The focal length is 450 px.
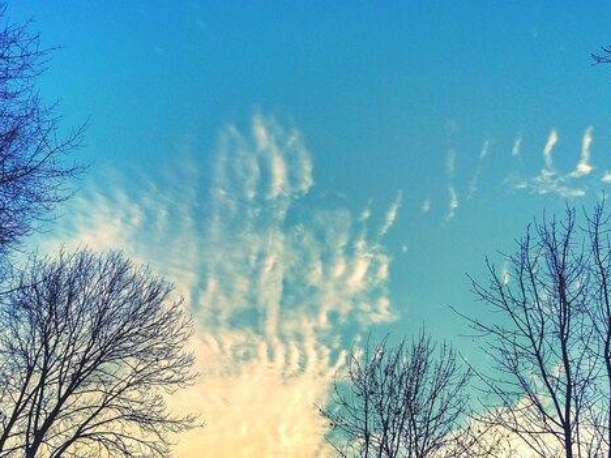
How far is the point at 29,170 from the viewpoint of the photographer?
22.2 feet

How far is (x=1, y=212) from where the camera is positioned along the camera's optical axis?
6.61m

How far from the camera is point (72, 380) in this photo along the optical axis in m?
14.5

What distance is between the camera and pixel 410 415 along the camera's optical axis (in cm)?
941

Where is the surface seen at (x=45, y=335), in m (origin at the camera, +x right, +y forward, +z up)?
(-7.86, 14.44, -3.26)

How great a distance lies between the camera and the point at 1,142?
6524mm

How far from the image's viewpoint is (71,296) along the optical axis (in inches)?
584

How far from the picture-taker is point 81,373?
14.7 metres

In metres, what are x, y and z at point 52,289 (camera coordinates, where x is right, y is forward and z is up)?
(-7.68, 14.54, -1.84)

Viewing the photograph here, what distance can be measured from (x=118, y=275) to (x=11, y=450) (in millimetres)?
5425

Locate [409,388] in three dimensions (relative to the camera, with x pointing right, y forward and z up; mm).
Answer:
(2272, 9698, -3445)

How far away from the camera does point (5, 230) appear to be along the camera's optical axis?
22.0 feet

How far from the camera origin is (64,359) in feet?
47.6
